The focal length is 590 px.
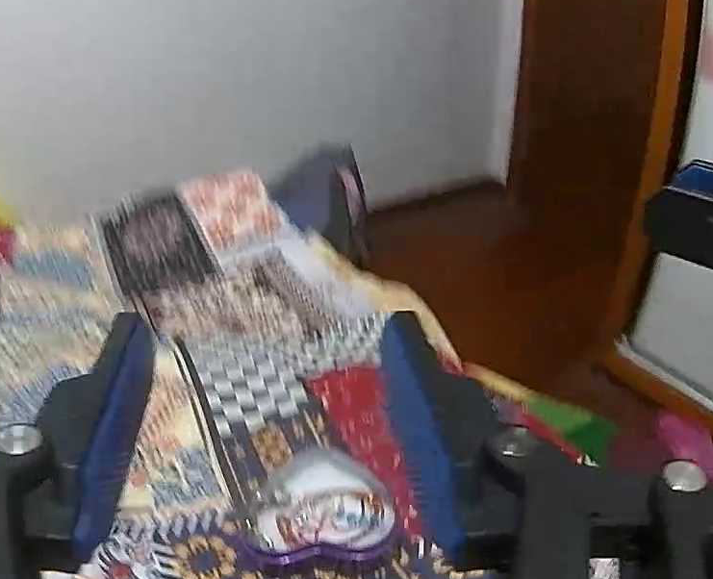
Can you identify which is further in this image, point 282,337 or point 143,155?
point 143,155

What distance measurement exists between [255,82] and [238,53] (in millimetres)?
104

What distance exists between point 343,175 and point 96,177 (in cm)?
67.5

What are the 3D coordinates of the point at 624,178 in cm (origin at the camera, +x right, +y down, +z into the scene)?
(92.7, -33.7, 185.4)

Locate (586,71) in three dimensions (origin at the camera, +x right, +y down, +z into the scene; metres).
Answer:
(0.826, -0.715, 1.858)

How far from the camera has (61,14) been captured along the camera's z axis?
118.6 centimetres

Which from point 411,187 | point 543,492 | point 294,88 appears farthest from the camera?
point 411,187

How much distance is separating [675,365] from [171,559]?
4.129 ft

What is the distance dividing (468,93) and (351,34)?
0.622m

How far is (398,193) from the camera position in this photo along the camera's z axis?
2158mm

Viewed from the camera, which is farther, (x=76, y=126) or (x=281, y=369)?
(x=76, y=126)

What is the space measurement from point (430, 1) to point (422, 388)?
6.610ft

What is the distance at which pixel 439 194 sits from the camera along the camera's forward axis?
7.524ft

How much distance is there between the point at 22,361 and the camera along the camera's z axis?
54.9cm

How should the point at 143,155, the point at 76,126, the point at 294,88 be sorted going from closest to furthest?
1. the point at 76,126
2. the point at 143,155
3. the point at 294,88

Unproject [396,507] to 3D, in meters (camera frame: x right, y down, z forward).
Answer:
(0.030, 0.143, 0.370)

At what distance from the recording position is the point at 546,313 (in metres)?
1.745

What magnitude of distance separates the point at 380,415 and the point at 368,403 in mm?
18

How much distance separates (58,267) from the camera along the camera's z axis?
75.9cm

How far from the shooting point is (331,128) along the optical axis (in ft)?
6.005

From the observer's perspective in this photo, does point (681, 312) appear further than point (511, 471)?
Yes

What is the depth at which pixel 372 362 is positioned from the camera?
56.4cm

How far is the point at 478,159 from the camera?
2.351 meters
